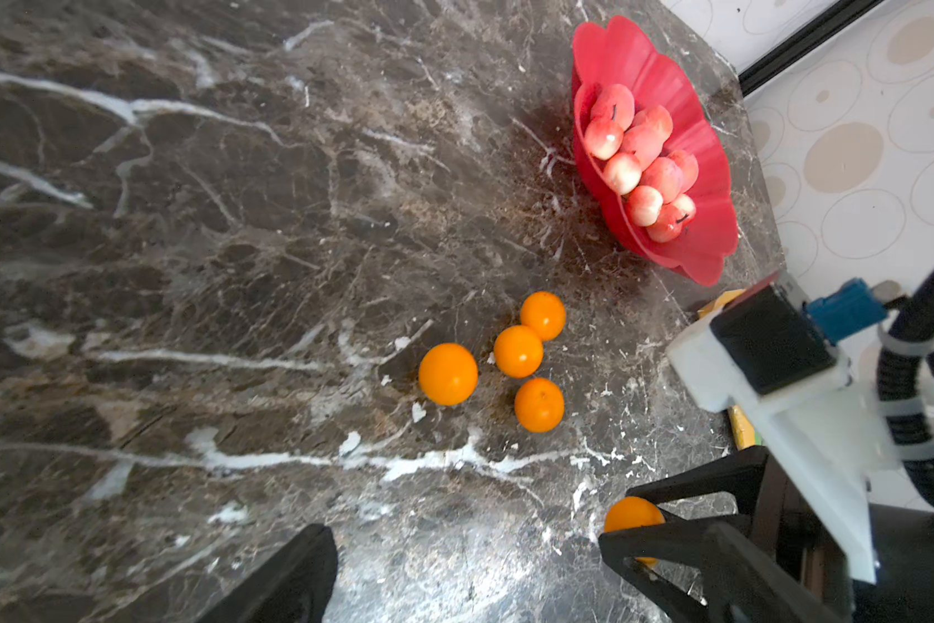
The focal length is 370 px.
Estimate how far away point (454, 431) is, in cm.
23.1
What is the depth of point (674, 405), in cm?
36.8
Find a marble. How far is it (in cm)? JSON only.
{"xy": [286, 193], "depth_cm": 20.2}
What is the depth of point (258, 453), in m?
0.173
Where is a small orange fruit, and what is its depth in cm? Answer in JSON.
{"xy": [449, 367], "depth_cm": 20.6}
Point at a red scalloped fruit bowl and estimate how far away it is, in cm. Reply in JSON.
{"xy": [616, 57], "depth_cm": 37.1}
